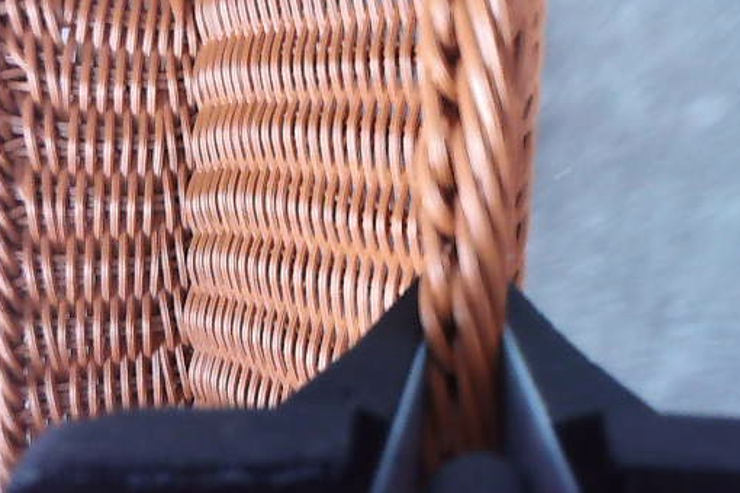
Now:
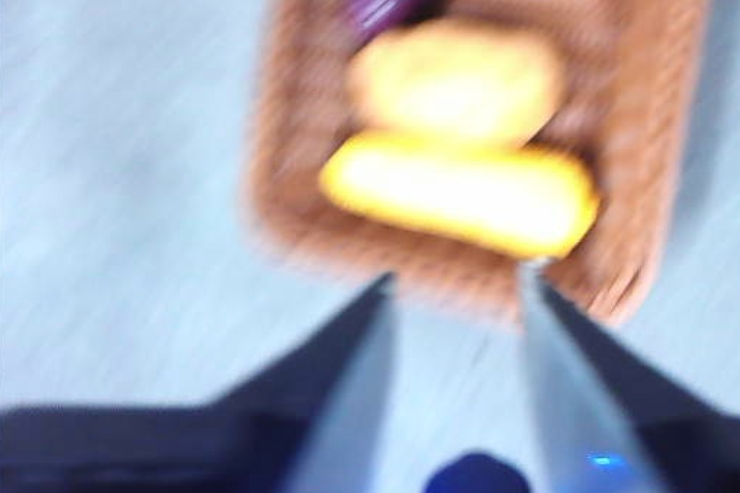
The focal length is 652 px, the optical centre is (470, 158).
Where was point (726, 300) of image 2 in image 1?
out of view
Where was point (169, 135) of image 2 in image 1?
hidden
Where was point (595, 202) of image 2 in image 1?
out of view
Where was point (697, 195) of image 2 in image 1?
out of view
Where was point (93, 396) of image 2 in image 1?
out of view
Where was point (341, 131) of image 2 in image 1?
hidden
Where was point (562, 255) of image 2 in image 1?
out of view
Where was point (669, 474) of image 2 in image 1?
on the gripper
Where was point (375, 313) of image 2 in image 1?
on the gripper
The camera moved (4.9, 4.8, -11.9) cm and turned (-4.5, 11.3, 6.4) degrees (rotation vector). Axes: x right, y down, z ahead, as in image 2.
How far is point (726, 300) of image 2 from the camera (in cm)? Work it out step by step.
In image 1: out of view, so can't triangulate
Depth ≈ 32.2 cm
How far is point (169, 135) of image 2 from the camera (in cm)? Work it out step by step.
In image 1: hidden, so can't triangulate
Depth ≈ 40.2 cm
